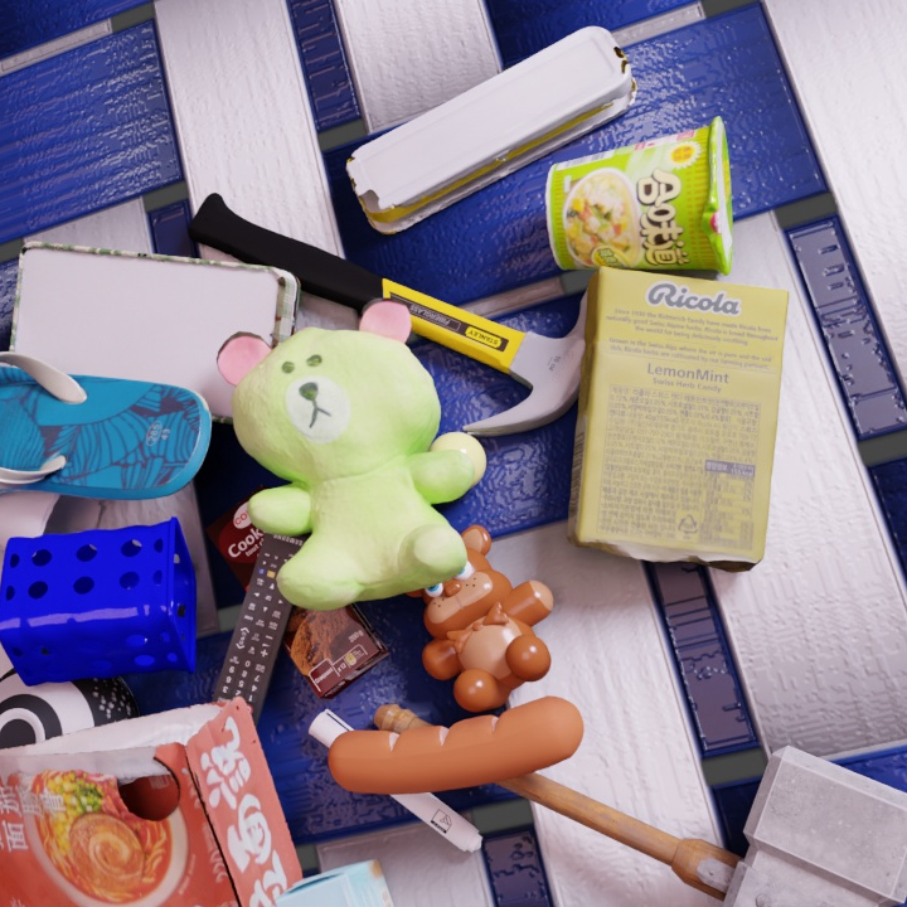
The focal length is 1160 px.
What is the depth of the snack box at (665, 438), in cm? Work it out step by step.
Edges: (690, 276), (661, 561)
Physical span across the view ≈ 18.0 cm
Apparent span = √((690 − 661)² + (561 − 276)²) = 286 px
Distance = focal length × physical span / apparent span = 1160 × 18.0 / 286 = 73.0 cm
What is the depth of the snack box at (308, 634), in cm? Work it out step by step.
Edges: (232, 510), (356, 678)
Physical span across the view ≈ 14.2 cm
Apparent span = √((356 − 232)² + (678 − 510)²) = 209 px
Distance = focal length × physical span / apparent span = 1160 × 14.2 / 209 = 78.8 cm
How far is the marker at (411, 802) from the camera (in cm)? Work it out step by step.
Edges: (315, 717), (478, 849)
Physical span across the view ≈ 13.6 cm
Apparent span = √((478 − 315)² + (849 − 717)²) = 210 px
Distance = focal length × physical span / apparent span = 1160 × 13.6 / 210 = 75.1 cm
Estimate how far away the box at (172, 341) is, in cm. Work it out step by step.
Edges: (14, 303), (292, 332)
Physical span across the view ≈ 20.0 cm
Apparent span = √((292 − 14)² + (332 − 303)²) = 280 px
Distance = focal length × physical span / apparent span = 1160 × 20.0 / 280 = 82.9 cm
